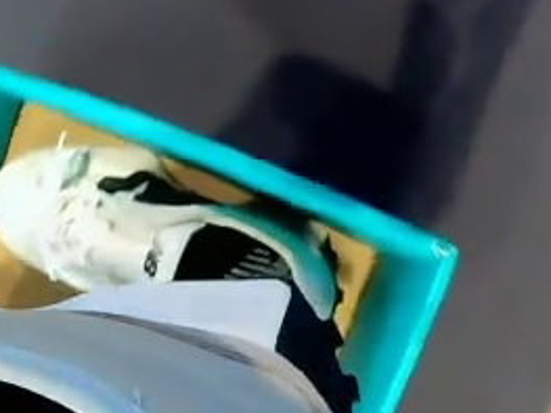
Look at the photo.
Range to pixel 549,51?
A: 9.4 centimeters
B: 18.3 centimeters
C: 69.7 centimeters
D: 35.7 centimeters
D: 35.7 centimeters
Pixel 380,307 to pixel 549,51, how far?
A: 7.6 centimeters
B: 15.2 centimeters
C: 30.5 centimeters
C: 30.5 centimeters
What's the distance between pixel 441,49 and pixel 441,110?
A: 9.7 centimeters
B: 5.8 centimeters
B: 5.8 centimeters
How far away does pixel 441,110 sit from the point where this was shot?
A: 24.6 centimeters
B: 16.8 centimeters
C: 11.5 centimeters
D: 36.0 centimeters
D: 36.0 centimeters
